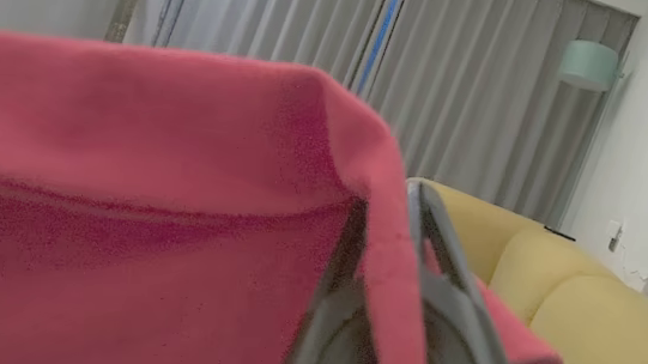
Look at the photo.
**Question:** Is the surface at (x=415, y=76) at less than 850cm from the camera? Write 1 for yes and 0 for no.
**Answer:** 1

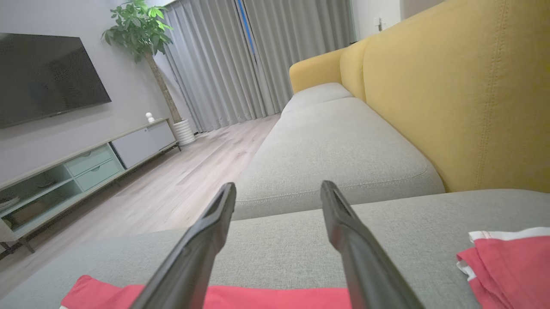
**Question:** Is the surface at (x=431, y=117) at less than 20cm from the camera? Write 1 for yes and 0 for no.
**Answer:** 0

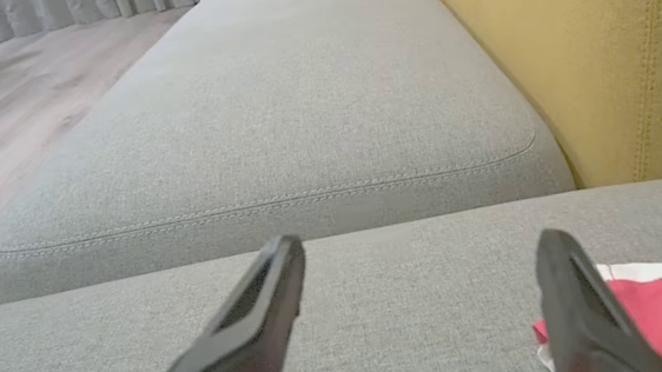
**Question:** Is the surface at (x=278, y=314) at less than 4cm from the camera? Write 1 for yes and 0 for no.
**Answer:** 0

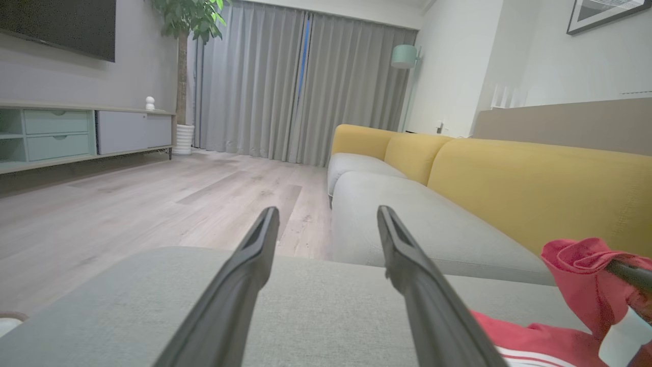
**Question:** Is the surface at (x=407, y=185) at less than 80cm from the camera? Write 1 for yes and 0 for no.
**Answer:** 0

